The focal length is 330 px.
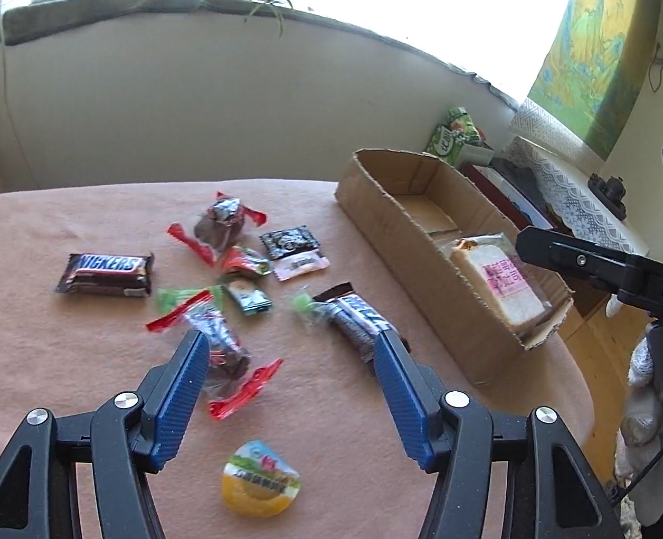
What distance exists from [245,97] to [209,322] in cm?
59.5

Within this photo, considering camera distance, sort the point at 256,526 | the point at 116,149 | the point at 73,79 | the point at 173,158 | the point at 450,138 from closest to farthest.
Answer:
1. the point at 256,526
2. the point at 73,79
3. the point at 116,149
4. the point at 173,158
5. the point at 450,138

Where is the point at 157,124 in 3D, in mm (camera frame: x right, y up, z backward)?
(-359, 305, -560)

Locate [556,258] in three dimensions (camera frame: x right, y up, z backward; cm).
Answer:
(11.7, 0.4, -13.8)

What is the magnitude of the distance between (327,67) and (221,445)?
73.3 cm

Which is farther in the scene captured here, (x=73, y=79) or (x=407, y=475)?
(x=73, y=79)

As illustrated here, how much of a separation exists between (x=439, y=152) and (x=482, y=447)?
982 millimetres

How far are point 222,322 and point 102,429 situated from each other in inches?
5.21

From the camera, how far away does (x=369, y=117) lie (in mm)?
785

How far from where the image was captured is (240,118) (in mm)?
642

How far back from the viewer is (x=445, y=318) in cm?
25.9

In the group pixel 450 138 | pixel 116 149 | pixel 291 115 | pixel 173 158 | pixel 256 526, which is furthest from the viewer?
pixel 450 138

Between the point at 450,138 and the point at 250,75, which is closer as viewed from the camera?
the point at 250,75

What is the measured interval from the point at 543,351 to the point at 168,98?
75.3cm

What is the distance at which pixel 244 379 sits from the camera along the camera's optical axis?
0.629 ft

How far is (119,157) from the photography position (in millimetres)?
568

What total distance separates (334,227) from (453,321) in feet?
0.50

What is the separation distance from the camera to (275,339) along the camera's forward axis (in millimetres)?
225

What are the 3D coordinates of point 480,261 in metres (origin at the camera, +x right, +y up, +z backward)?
(0.151, 0.007, -0.306)

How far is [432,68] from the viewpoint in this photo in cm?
73.4

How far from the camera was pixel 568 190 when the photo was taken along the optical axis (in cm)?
92.6

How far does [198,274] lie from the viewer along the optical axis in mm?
239

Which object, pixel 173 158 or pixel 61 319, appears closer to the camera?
pixel 61 319
